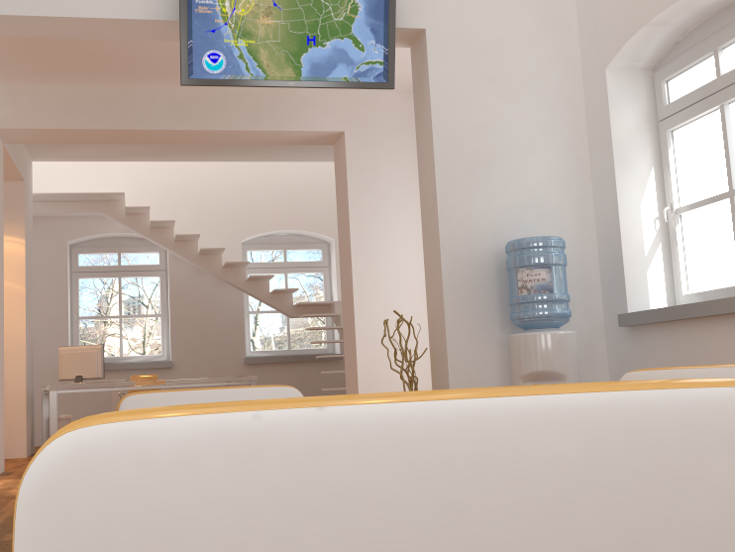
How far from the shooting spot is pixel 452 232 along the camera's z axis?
5819 mm

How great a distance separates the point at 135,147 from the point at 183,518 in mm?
9485

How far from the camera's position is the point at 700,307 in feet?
16.0

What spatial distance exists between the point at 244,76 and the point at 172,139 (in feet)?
9.47

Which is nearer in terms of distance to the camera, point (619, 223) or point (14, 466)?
point (619, 223)

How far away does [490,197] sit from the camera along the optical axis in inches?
233

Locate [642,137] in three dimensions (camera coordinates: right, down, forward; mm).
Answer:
(1809, -916, 5904)

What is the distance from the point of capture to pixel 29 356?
951cm

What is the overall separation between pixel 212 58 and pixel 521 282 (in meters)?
2.38

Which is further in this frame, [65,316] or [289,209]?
[289,209]

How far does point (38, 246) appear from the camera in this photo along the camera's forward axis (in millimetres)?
11239

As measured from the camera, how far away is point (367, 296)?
8.16 metres

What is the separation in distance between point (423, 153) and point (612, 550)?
527cm

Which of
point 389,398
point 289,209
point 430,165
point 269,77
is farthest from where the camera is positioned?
point 289,209

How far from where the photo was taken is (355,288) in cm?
814

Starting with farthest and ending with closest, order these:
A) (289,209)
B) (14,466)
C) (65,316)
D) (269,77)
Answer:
(289,209) → (65,316) → (14,466) → (269,77)

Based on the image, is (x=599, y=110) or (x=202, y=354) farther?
(x=202, y=354)

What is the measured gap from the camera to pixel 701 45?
5.45 meters

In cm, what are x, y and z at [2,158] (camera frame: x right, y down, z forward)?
(-337, -109, 792)

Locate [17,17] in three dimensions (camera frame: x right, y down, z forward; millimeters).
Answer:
(-2168, -1602, 5312)

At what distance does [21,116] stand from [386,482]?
754 centimetres

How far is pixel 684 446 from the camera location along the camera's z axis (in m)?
0.95

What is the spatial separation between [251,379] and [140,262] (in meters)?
4.64
